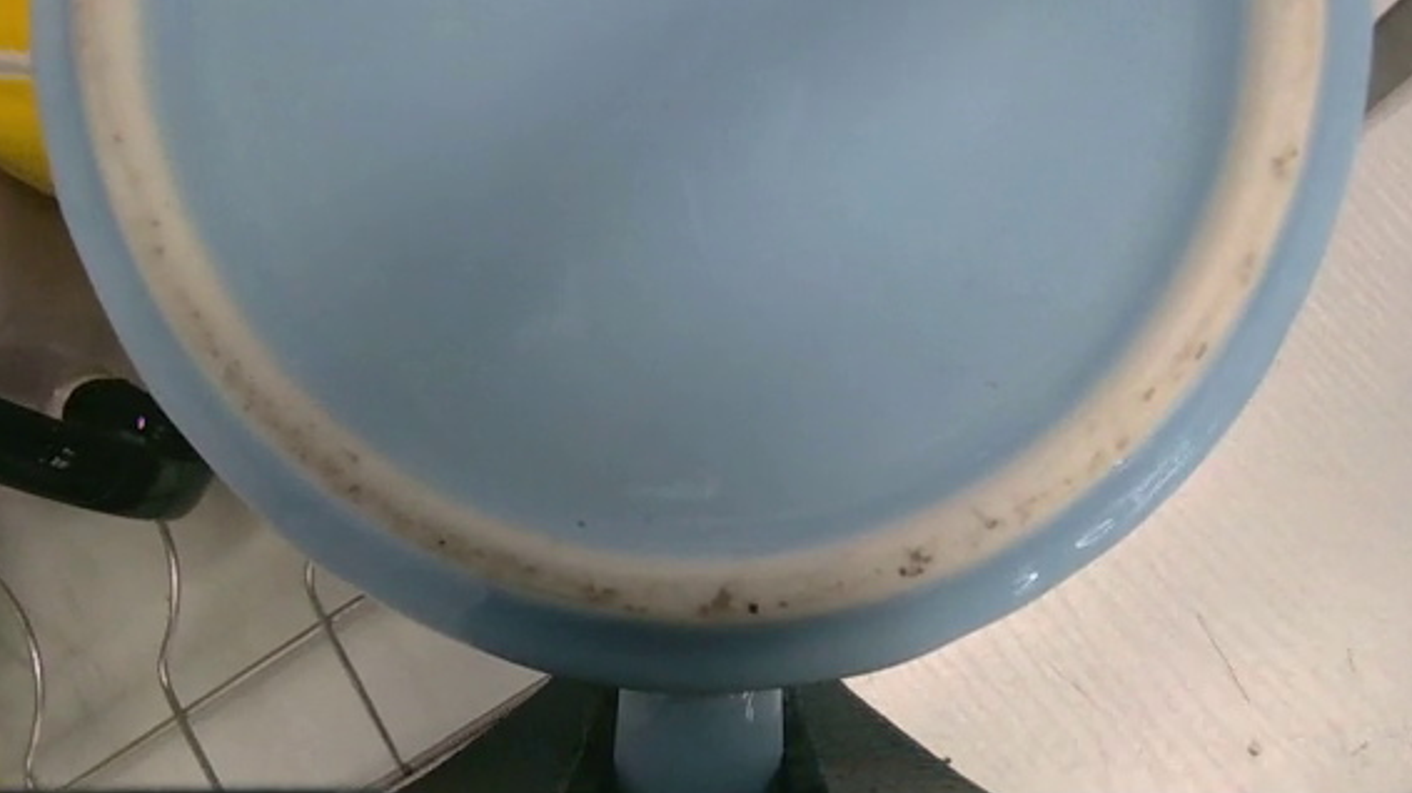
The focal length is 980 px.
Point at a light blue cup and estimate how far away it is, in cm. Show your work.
Location: (704, 297)
Edge pixels: (103, 295), (1303, 295)
Span in the image = 1303 - 103 = 1200 px
Physical span ≈ 9.4 cm
Distance = focal length · physical span / span in the image = 980 · 9.4 / 1200 = 7.7 cm
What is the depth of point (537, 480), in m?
0.07
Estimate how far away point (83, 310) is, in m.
0.18
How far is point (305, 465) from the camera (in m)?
0.07
